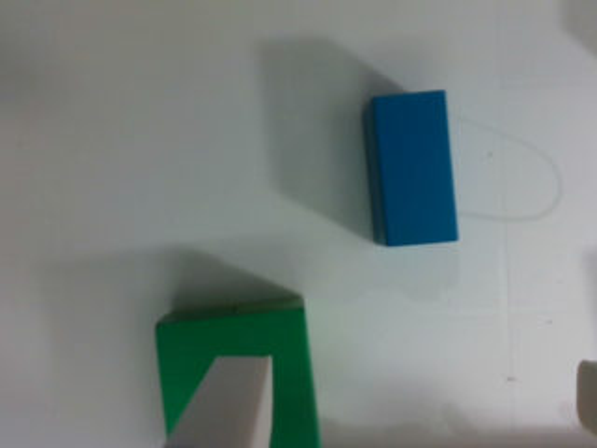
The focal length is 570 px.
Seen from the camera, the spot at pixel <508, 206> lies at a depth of 25.2 cm.
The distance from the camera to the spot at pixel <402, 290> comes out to 25.4 cm.
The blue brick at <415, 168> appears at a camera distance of 22.5 cm.
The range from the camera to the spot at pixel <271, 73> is 25.0 cm.
